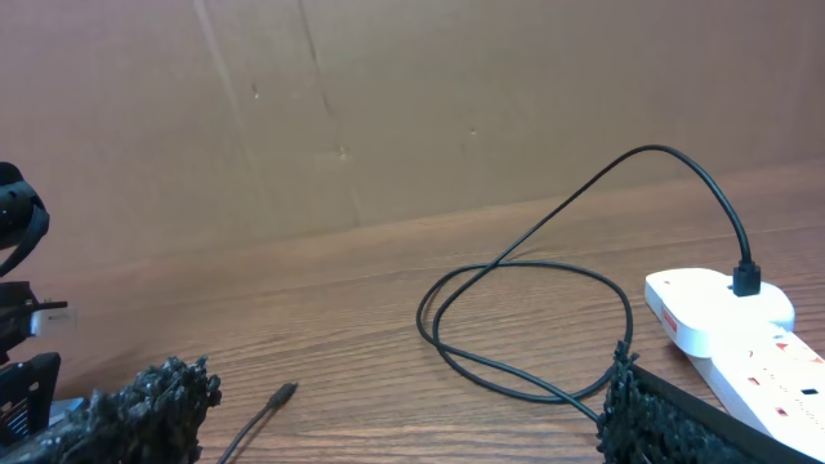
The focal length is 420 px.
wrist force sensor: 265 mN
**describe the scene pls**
A black cable lies looped on a wood-grain tabletop, with one end going into a white charger or adapter on a white power strip at the right. Two dark, rough-textured gripper fingers show at the bottom edge, and a loose cable end sits near the left one. There's some black hardware at the far left and a plain brownish panel behind.

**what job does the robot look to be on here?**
Looks like cable handling, probably plugging in or unplugging a lead.

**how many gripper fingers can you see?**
Two gripper fingers are visible.

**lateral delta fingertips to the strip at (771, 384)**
right: 21.6 cm

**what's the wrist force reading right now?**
265 mN

